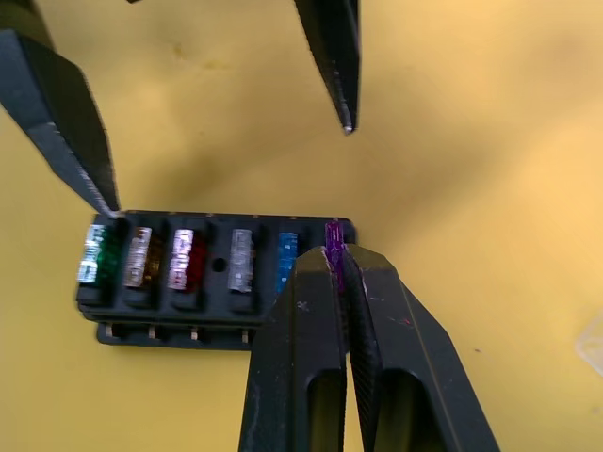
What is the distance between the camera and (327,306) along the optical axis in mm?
69

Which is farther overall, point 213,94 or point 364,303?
point 213,94

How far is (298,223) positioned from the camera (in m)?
0.138

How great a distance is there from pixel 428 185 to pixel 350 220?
0.145 feet

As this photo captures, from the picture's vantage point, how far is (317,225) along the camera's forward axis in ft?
0.452

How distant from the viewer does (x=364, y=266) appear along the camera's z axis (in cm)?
8.0

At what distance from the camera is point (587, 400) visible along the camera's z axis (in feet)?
0.443

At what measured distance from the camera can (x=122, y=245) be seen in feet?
0.447

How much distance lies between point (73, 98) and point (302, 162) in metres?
0.090

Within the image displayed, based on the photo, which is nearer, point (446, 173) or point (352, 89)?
point (352, 89)

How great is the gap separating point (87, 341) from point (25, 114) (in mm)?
87

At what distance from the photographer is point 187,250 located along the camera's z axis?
128 millimetres

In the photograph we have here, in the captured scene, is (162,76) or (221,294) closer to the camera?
(221,294)

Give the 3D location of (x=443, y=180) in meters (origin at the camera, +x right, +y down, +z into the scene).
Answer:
(0.064, -0.020, 0.165)

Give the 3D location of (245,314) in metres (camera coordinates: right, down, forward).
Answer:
(-0.018, 0.031, 0.127)

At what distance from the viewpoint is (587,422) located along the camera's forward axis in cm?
13.3

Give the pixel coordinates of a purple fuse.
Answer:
(332,255)

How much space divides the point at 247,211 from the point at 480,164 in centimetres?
10.8
